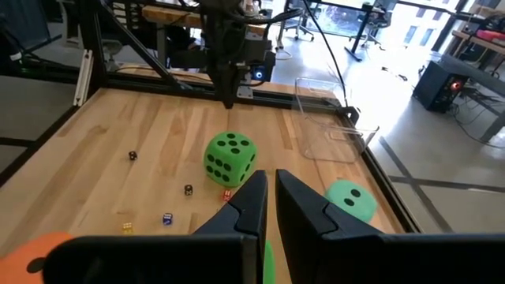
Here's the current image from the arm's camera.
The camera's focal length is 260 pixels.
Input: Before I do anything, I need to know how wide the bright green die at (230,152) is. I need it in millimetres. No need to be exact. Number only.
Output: 97
